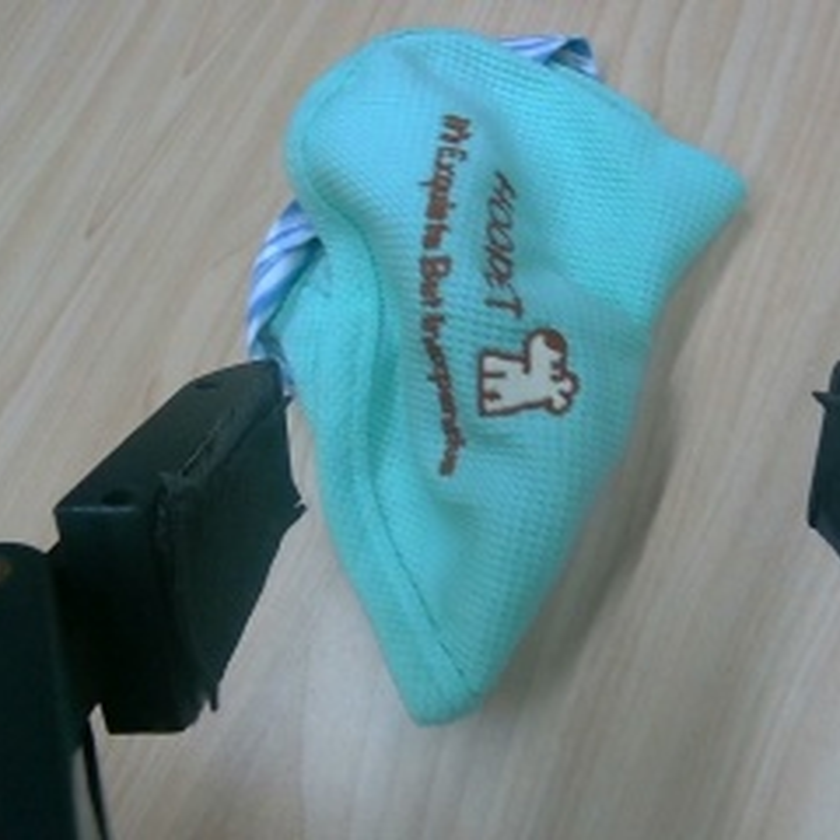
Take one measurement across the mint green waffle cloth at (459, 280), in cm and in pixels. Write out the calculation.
Actual size ~ 15.1 cm
Edges: (337, 539), (560, 68)
Size in pixels = sqrt((560 - 337)**2 + (539 - 68)**2) = 521 px
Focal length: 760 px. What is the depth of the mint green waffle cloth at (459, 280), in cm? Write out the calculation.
Distance from the camera = focal length * actual size / size in pixels = 760 * 15.1 / 521 = 22.0 cm
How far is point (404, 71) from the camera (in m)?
0.210
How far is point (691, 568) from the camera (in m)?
0.195
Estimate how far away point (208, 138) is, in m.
0.292
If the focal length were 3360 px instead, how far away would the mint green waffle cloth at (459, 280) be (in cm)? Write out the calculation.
Distance from the camera = focal length * actual size / size in pixels = 3360 * 15.1 / 521 = 97.4 cm
